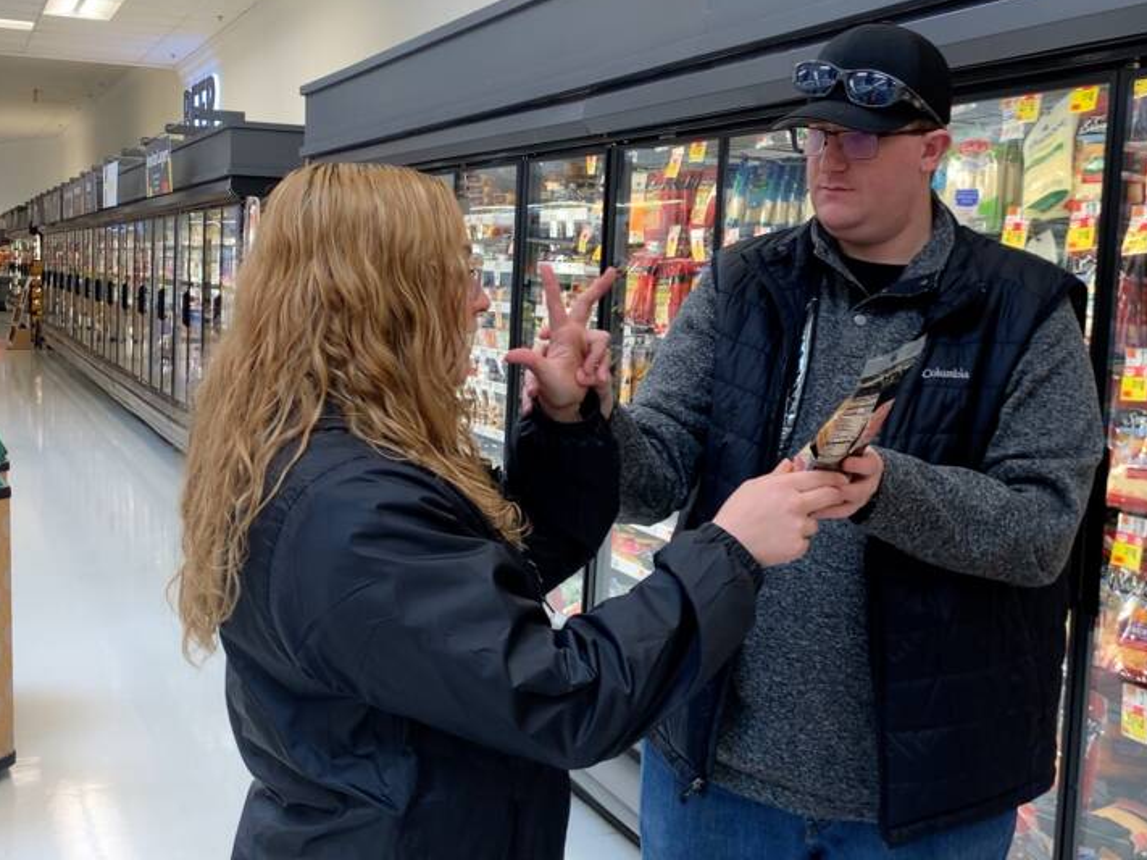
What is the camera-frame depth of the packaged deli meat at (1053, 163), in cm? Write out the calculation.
Edges: (1059, 98), (1050, 216)
Real size across the view ~ 24.8 cm
Apparent size = sqrt((1059 - 1050)**2 + (216 - 98)**2) = 118 px
Focal length ~ 1270 px
Depth = focal length * real size / apparent size = 1270 * 24.8 / 118 = 266.9 cm
